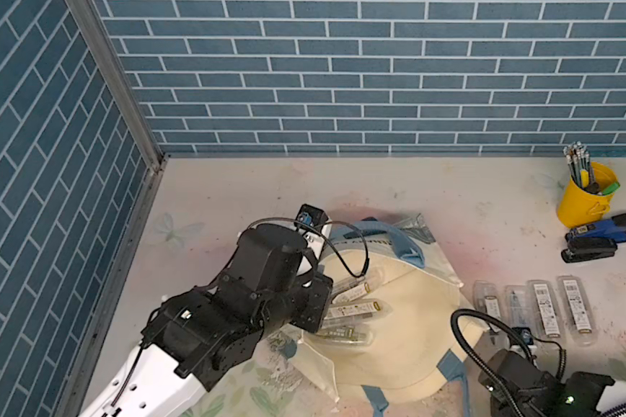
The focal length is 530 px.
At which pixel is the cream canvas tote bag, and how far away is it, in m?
(427, 338), 0.923 m
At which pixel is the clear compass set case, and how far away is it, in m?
(486, 295), 0.993 m
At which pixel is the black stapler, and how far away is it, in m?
(579, 248), 1.035 m
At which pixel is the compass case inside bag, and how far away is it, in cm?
(338, 312), 93.3 cm
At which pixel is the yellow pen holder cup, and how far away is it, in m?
(578, 207), 1.046 m
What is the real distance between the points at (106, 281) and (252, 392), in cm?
42.8
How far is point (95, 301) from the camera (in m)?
1.043
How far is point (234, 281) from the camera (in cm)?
53.2
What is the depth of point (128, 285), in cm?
102.3
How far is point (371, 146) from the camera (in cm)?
127.5
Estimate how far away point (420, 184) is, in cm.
120.2
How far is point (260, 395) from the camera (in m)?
0.886
